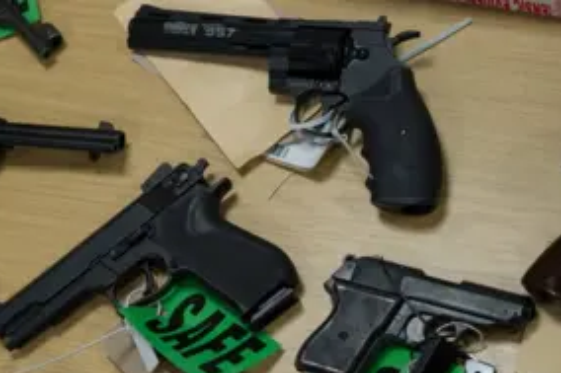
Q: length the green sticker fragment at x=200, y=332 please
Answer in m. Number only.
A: 0.11
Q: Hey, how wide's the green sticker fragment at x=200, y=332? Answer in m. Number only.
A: 0.06
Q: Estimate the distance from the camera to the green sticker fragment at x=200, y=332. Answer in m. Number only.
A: 1.21
